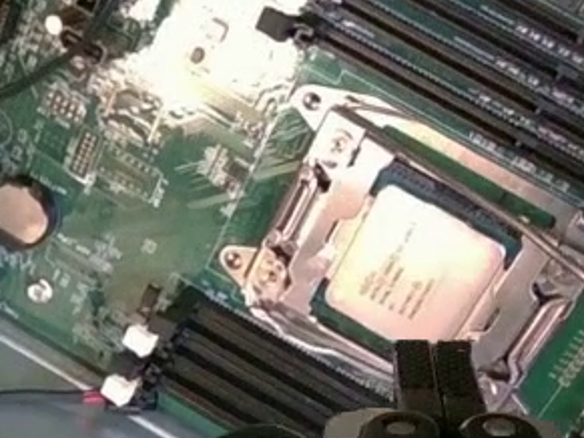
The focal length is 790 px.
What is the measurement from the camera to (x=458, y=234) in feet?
0.679

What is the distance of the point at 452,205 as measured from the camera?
8.22 inches

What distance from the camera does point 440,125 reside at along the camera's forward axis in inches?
8.08

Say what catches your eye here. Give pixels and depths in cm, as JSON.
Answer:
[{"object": "cpu", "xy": [414, 268], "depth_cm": 21.4}, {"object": "motherboard", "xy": [233, 95], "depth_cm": 22.0}, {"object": "socket", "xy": [312, 205], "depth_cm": 22.0}]

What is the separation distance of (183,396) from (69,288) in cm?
5.0

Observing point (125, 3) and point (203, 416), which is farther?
point (203, 416)

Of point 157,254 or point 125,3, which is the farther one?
point 157,254

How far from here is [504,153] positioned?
203mm

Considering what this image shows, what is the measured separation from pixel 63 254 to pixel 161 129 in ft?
0.186

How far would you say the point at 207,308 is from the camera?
0.802ft

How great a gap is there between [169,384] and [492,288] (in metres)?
0.108

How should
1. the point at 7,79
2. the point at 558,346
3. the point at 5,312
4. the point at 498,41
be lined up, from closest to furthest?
1. the point at 498,41
2. the point at 558,346
3. the point at 7,79
4. the point at 5,312

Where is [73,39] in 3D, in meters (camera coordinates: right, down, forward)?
(-0.058, -0.048, 0.213)

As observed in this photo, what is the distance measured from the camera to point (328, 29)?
198mm

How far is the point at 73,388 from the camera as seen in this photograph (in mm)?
264

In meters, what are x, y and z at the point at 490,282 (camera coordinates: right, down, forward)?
(0.053, 0.017, 0.211)

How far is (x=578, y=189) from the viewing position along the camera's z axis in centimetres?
20.1

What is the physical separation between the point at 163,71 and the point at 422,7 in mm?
77
